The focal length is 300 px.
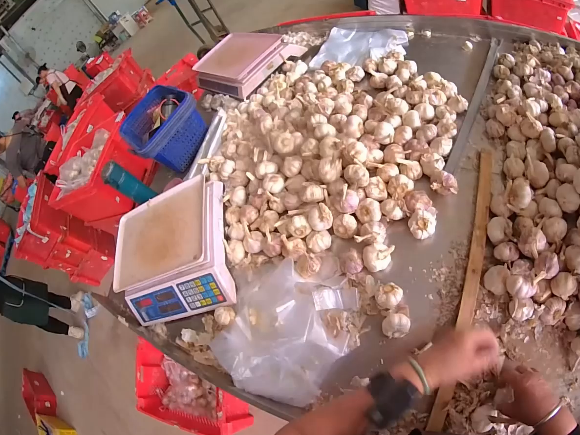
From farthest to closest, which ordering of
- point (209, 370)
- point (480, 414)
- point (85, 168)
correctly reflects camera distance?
point (85, 168) > point (209, 370) > point (480, 414)

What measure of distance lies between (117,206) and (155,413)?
3.423 ft

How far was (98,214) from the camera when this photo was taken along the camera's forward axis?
134.3 cm

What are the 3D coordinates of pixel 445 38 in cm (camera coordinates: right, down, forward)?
(48.5, -61.7, 77.2)

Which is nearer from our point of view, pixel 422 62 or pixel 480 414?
pixel 480 414

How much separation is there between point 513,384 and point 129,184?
3.363ft

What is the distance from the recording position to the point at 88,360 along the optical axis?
6.062 feet

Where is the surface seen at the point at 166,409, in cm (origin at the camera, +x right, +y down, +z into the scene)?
(-70.5, 97.2, 124.7)

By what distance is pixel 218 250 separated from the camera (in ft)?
2.13

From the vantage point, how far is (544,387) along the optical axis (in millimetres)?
263

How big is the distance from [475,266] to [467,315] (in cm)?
9.6

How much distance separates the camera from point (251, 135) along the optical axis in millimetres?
821

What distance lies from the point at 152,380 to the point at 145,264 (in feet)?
3.42

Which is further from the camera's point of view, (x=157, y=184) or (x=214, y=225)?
(x=157, y=184)

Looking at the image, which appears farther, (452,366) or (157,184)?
(157,184)

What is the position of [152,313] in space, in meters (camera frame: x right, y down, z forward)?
(-0.372, 0.240, 0.702)

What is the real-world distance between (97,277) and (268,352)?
2.30 metres

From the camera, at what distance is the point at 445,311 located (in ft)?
1.57

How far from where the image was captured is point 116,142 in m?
1.20

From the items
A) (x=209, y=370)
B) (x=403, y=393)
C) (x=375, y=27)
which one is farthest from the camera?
(x=375, y=27)

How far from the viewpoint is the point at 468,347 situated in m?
0.32

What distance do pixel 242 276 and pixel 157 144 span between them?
462 millimetres

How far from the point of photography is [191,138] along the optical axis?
0.89 meters
